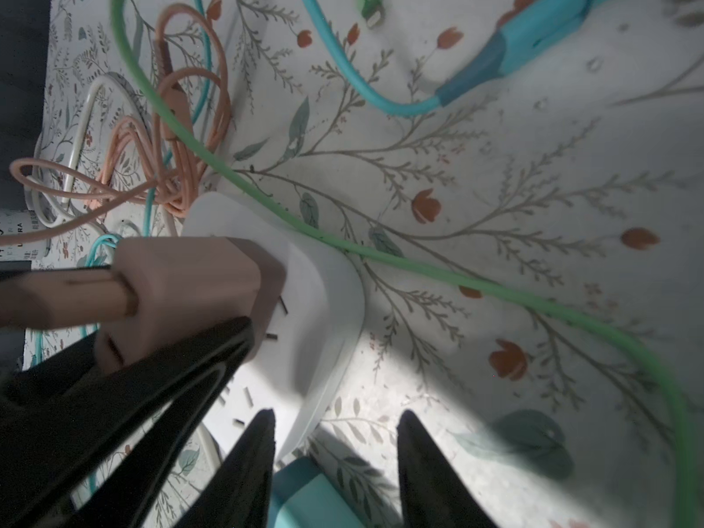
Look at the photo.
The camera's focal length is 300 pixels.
Need depth of the surface at (184, 188) from the camera. -> I'd estimate 0.166 m.
Need depth of the surface at (123, 105) from the camera. -> I'd estimate 0.233 m.
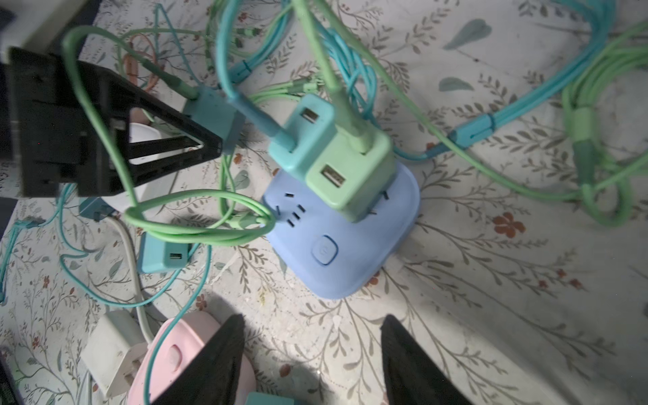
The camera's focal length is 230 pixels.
Need depth of the surface at (434, 44) from the camera. -> I'd estimate 0.179 m.
Need depth of the surface at (555, 269) from the camera. -> I'd estimate 0.125 m.
